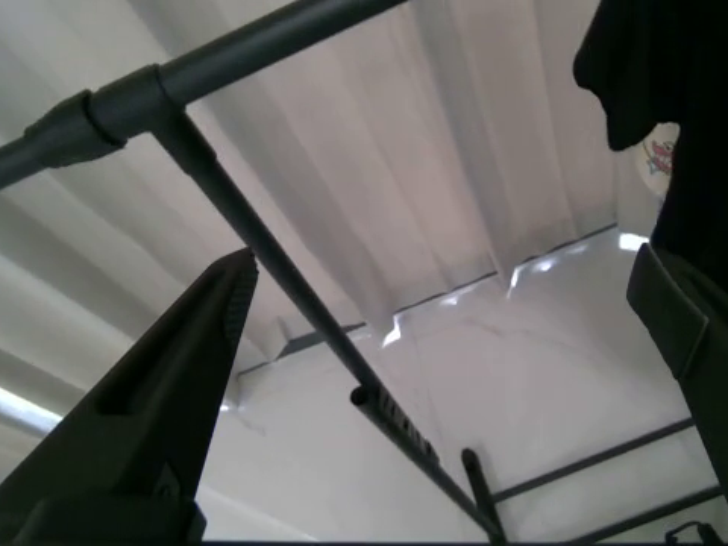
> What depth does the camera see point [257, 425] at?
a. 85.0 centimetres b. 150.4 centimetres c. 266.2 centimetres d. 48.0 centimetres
b.
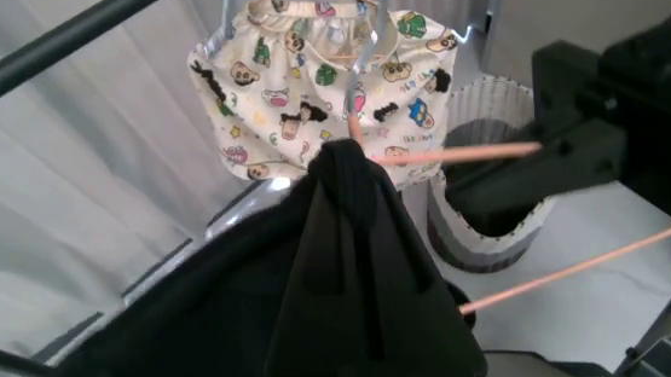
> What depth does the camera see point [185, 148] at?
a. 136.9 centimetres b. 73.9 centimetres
a.
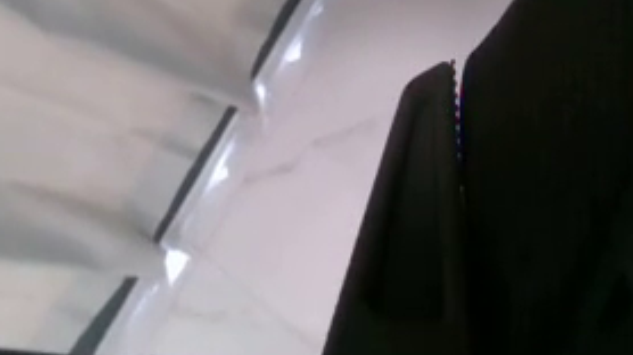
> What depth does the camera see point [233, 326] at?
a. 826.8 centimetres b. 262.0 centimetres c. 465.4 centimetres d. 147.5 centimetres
d.
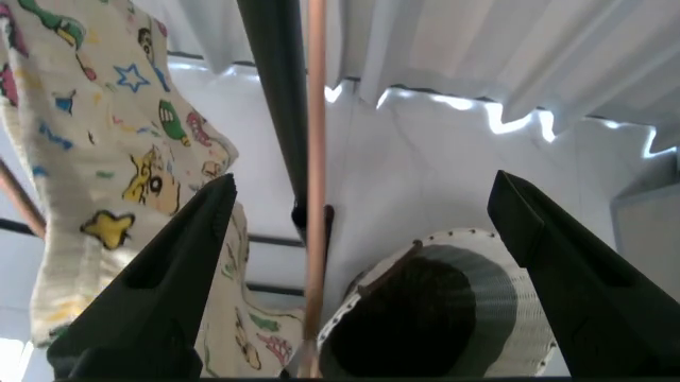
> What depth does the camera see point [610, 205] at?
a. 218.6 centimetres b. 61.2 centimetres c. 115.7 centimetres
c.
